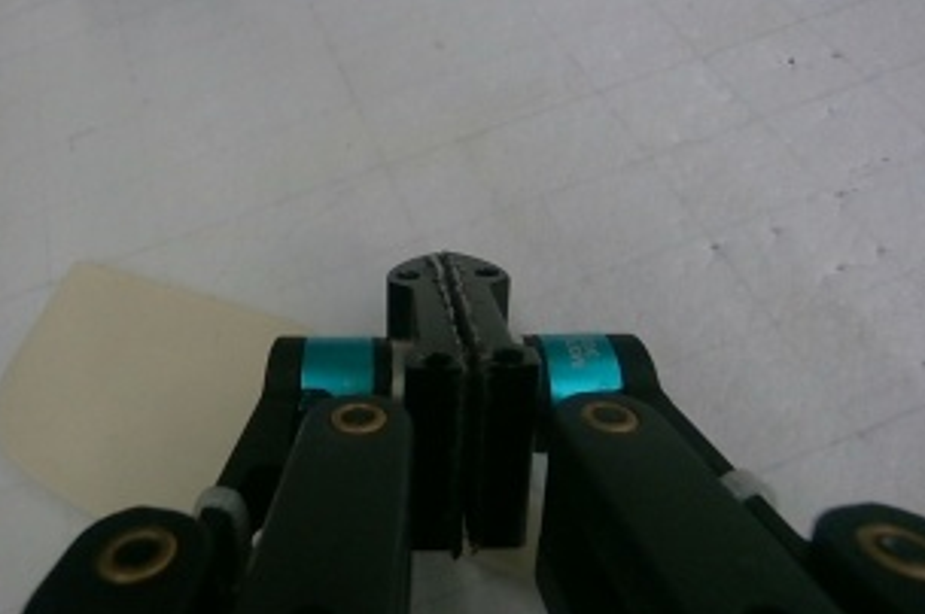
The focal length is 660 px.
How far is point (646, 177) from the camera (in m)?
0.124
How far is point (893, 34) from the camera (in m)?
0.134
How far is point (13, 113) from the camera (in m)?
0.161
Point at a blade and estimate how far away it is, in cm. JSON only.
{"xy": [129, 378], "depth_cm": 11.8}
